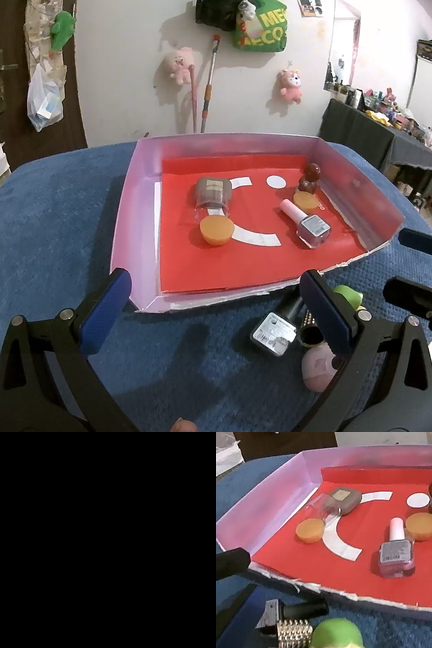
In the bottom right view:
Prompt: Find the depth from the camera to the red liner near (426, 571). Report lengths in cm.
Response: 20.5 cm

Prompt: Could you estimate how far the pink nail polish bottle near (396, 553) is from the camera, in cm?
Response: 20.7 cm

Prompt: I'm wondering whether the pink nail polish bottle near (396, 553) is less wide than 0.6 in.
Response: no

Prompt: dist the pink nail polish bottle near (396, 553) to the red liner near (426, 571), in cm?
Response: 3.5 cm

